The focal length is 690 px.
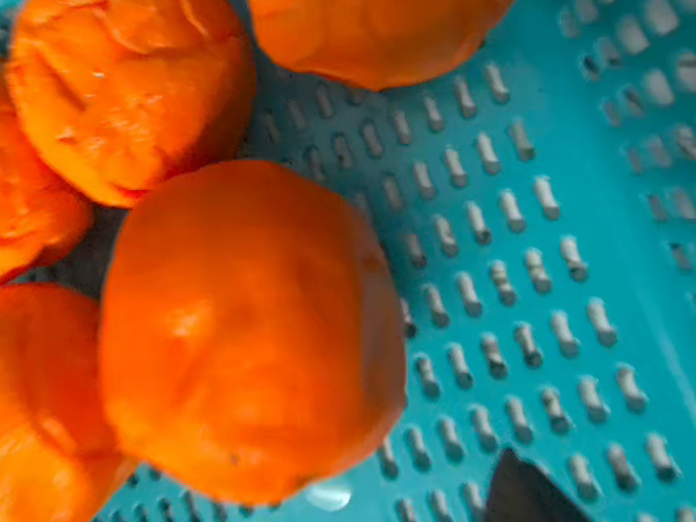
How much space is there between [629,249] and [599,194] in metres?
0.014

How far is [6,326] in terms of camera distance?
0.563 feet

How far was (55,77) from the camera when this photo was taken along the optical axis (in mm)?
162

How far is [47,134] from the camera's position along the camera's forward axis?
165 millimetres

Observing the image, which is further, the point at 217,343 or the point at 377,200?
the point at 377,200

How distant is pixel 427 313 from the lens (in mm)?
199

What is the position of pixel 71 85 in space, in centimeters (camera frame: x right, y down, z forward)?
(-7.0, -4.1, 16.3)

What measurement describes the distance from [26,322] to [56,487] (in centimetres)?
3.8

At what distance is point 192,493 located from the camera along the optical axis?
8.76 inches

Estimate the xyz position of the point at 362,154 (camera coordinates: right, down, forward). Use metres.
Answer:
(0.003, -0.029, 0.198)

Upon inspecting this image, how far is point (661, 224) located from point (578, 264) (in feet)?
0.071

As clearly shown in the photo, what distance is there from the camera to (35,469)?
0.546 feet

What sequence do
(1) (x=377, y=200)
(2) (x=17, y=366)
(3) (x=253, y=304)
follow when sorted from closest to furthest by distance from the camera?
(3) (x=253, y=304), (2) (x=17, y=366), (1) (x=377, y=200)

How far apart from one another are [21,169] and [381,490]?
12.8 centimetres

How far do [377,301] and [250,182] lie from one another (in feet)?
0.118

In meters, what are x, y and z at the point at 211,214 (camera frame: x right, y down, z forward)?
(-0.030, -0.010, 0.146)

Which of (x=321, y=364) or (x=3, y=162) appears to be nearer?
(x=321, y=364)

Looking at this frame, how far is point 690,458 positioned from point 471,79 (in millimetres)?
97

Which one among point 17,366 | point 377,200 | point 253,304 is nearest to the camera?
point 253,304

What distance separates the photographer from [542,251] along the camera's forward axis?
0.189 m

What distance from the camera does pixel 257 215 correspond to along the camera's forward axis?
0.477 ft

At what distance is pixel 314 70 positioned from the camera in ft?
0.500

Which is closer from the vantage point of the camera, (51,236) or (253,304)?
(253,304)
